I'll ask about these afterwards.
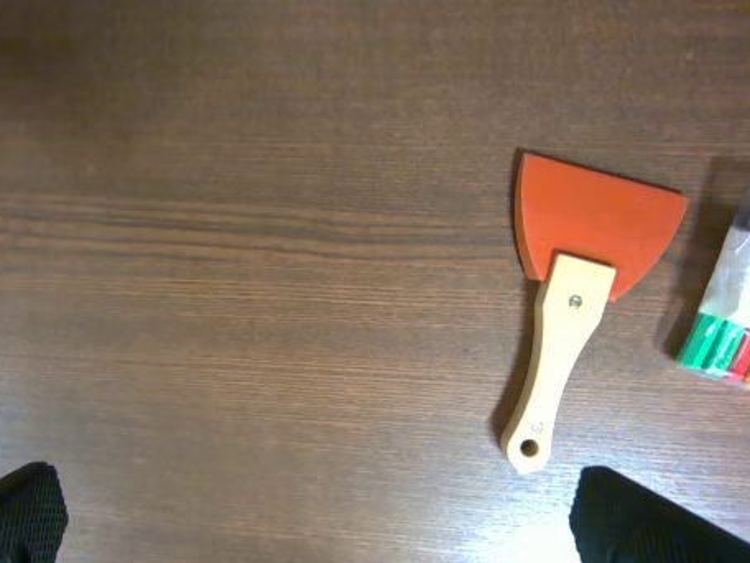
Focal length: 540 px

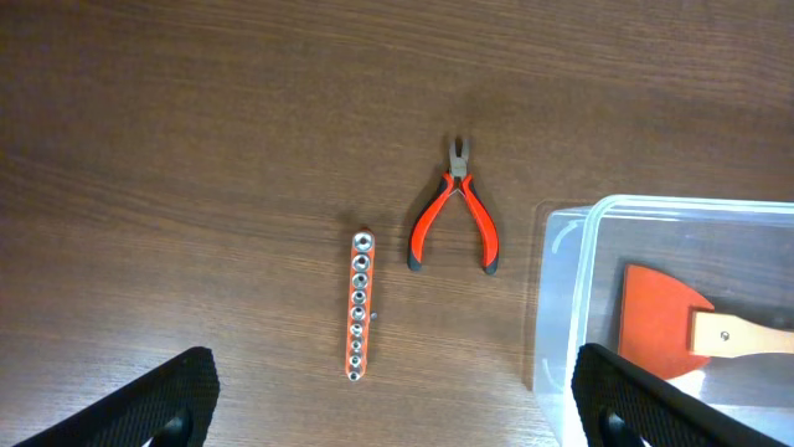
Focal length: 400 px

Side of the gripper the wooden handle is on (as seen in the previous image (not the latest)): right
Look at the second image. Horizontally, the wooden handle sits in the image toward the right.
